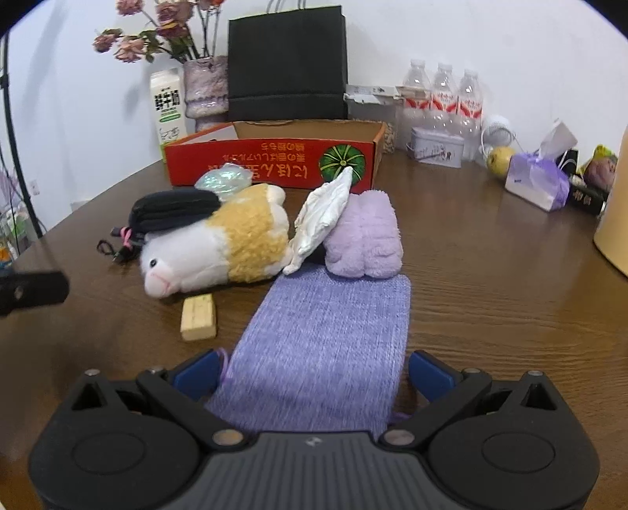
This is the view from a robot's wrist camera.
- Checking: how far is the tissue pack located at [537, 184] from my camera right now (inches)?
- Approx. 14.2 in
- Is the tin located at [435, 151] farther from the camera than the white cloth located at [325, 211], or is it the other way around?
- The tin
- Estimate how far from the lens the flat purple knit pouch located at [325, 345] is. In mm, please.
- Approx. 168 mm
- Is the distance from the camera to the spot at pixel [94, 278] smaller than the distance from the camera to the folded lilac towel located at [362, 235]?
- No
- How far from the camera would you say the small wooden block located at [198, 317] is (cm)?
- Approx. 17.6 cm
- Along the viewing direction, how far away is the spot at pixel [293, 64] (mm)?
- Approx. 464 mm
